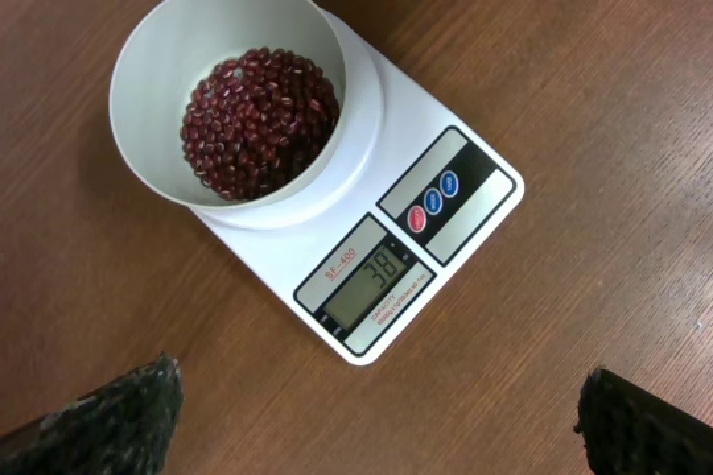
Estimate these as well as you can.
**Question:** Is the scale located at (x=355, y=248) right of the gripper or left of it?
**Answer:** left

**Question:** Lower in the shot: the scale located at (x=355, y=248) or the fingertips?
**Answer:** the fingertips

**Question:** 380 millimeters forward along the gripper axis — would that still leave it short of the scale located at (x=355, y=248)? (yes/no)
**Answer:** no

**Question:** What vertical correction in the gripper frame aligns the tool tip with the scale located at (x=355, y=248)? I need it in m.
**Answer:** 0.05 meters down

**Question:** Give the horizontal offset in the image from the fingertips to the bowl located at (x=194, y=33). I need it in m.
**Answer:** 0.10 meters left

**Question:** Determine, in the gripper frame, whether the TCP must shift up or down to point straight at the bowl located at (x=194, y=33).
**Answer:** up

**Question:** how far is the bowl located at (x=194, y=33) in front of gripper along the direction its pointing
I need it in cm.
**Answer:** 19 centimeters

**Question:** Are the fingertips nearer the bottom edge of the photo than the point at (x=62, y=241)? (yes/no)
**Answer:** yes

